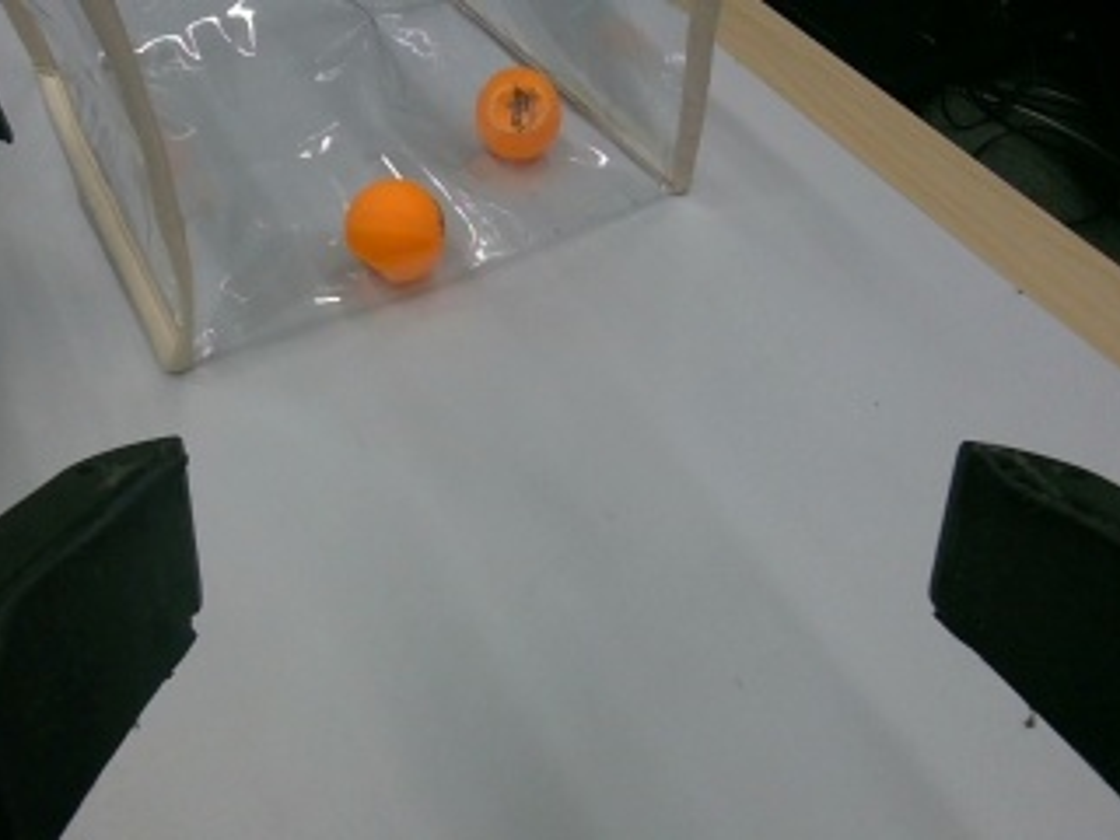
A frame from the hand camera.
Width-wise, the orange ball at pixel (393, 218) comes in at 4 cm.
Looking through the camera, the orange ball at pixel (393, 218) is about 29 cm away.
